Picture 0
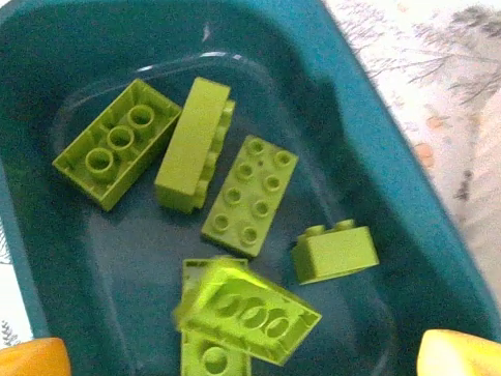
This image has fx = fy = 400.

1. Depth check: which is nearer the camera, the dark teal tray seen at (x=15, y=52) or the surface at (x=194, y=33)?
the dark teal tray seen at (x=15, y=52)
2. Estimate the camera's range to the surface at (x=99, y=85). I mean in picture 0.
roughly 23cm
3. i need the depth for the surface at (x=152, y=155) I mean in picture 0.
roughly 21cm
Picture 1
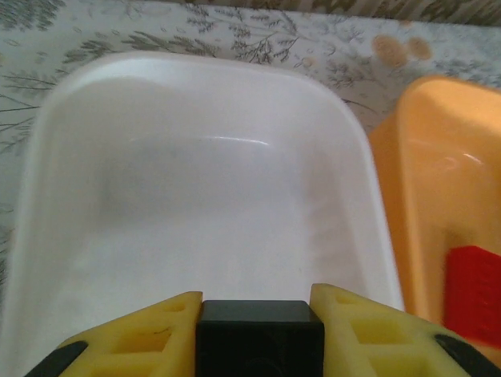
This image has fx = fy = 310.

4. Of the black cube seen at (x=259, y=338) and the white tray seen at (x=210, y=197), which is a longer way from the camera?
the white tray
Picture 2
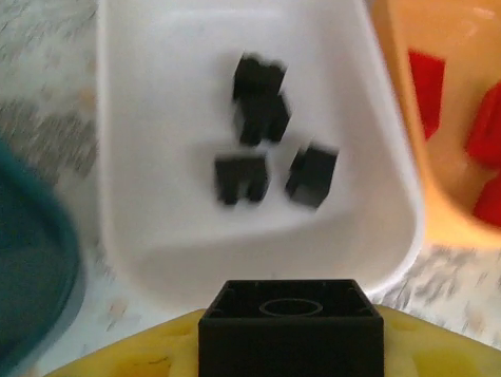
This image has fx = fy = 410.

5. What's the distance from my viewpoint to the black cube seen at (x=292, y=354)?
roughly 6cm
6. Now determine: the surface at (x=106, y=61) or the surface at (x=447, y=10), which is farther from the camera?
the surface at (x=447, y=10)
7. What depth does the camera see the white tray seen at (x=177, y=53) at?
roughly 31cm
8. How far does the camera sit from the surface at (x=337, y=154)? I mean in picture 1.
roughly 18cm
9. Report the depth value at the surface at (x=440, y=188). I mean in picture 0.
roughly 25cm
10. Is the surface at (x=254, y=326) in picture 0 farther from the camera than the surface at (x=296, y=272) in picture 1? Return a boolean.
false
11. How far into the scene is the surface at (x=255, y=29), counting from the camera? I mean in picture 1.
roughly 26cm
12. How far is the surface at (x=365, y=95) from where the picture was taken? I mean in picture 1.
roughly 28cm
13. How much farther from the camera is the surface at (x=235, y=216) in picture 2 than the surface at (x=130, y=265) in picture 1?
9cm
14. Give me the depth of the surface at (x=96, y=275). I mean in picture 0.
roughly 20cm
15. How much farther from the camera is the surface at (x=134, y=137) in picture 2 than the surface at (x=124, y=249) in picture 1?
9cm
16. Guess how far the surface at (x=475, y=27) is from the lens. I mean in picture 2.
roughly 35cm
